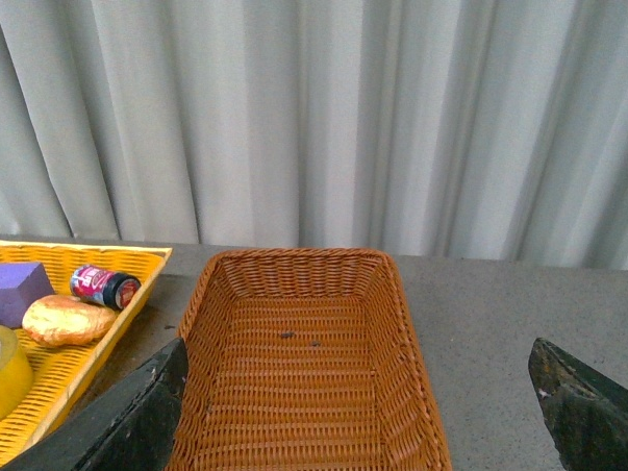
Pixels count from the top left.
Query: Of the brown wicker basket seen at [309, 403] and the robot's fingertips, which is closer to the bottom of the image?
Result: The brown wicker basket seen at [309, 403]
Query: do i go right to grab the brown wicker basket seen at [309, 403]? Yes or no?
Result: No
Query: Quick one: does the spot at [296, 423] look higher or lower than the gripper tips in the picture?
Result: Lower
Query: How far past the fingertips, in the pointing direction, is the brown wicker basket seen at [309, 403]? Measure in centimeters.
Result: 21
